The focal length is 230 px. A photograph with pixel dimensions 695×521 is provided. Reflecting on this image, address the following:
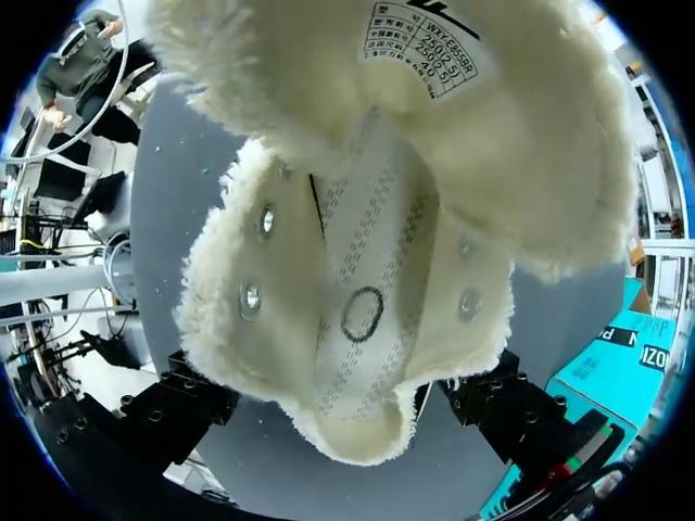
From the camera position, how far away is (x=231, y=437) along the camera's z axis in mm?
136

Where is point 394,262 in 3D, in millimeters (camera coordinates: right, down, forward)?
(26, 3, 127)

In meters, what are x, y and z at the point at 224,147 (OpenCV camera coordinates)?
(-0.086, -0.076, 0.129)

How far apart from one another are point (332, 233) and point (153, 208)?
144 mm

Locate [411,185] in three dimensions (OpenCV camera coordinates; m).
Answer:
(0.036, -0.042, 0.127)

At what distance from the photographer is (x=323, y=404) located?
12.4 cm

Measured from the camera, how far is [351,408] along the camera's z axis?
0.126 m

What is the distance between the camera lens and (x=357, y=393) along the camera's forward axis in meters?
0.127

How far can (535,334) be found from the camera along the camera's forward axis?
0.480ft

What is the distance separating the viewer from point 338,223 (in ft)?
0.414

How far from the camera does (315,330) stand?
12.4cm

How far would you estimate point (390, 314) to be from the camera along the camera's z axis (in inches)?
5.03

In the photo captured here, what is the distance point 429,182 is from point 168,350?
22.6 centimetres

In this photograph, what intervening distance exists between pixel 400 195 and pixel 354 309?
0.229 feet

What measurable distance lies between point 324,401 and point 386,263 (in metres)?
0.095

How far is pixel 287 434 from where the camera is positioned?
137mm

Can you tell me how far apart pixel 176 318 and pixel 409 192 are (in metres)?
0.182
